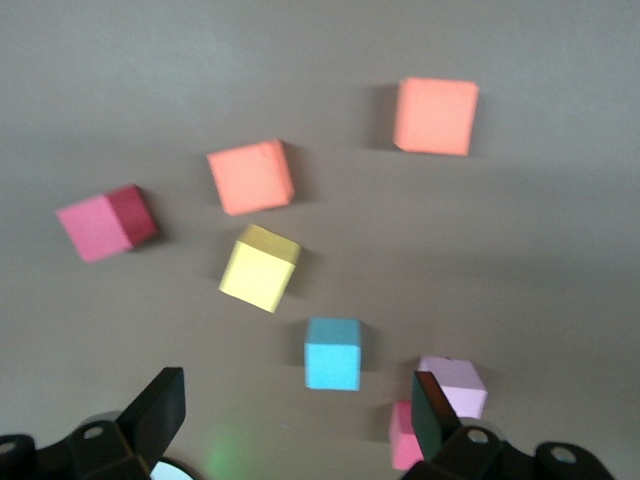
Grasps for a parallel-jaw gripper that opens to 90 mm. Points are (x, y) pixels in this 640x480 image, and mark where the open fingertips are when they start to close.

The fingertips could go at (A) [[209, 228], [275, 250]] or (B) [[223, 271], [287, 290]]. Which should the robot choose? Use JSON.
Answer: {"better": "B", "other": "finger_hits_object"}

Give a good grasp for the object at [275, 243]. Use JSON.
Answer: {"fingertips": [[228, 252], [294, 280]]}

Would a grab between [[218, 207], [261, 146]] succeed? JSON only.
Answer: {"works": false, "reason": "finger_hits_object"}

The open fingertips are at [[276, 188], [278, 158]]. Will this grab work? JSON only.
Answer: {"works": false, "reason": "too_narrow"}

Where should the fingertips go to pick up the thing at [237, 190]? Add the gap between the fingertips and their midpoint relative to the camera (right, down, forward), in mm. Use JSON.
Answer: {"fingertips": [[248, 133], [271, 211]], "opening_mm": 83, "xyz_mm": [-66, -74, 404]}

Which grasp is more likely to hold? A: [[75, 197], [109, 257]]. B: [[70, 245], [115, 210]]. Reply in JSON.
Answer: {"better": "A", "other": "finger_hits_object"}

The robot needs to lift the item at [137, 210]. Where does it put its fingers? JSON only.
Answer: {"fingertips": [[100, 188], [122, 253]]}

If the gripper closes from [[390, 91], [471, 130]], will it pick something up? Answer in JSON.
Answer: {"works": true}

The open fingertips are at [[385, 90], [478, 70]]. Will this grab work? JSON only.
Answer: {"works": true}

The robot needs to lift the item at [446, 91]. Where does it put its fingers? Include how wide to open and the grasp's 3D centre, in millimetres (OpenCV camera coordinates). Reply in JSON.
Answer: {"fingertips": [[389, 114], [473, 119]], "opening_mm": 82, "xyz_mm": [105, -124, 375]}

